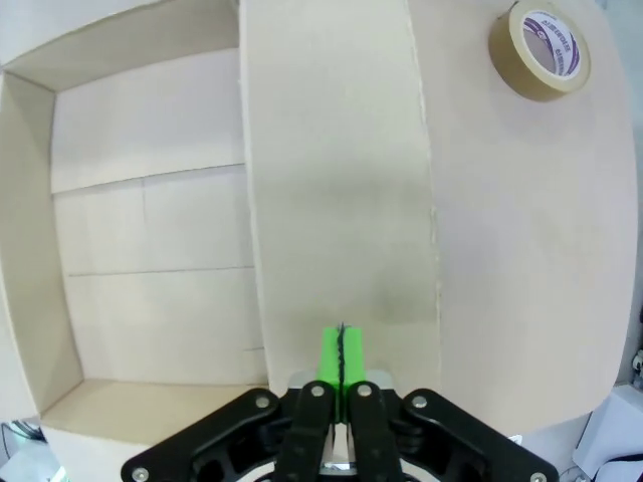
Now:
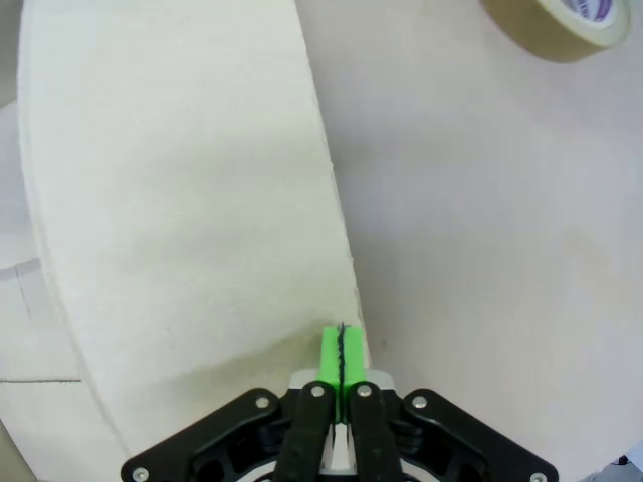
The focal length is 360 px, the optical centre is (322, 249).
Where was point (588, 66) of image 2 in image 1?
[561, 108]
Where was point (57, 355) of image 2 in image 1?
[163, 252]
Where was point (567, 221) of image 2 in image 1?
[535, 205]
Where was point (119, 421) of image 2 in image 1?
[265, 253]
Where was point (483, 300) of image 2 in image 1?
[476, 246]
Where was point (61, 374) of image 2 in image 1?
[160, 268]
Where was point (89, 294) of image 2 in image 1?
[274, 172]
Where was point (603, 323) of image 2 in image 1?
[562, 285]
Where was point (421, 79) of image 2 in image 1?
[450, 104]
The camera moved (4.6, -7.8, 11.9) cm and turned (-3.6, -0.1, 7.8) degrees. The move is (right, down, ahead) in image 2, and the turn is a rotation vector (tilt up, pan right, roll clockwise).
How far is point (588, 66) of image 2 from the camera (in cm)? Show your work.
In image 1: (561, 108)
Lens distortion: too large to triangulate
Depth by eye ~ 19.2 cm
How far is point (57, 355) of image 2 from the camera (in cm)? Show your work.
In image 1: (163, 252)
Lens distortion: too large to triangulate
Depth by eye ~ 21.4 cm
